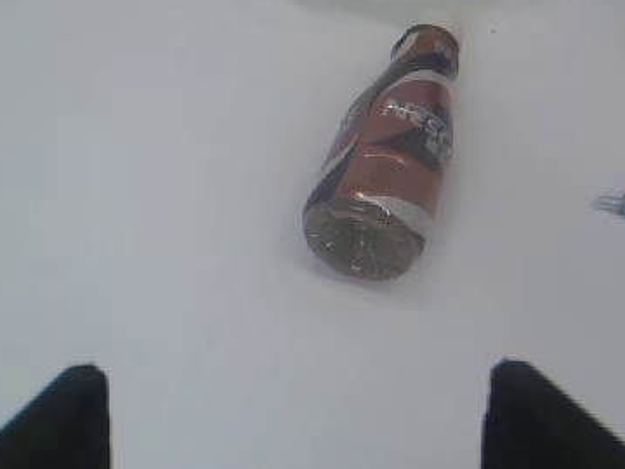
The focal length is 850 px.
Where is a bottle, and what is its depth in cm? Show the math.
Position in the image: (374, 200)
Edge pixels: (340, 130), (446, 163)
Size in the image = √((446 - 340)² + (163 - 130)²) = 111 px
Physical size ≈ 5.2 cm
Depth = focal length · physical size / size in the image = 850 · 5.2 / 111 = 39.8 cm
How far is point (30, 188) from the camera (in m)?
0.457
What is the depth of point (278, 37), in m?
0.524
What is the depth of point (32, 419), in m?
0.100
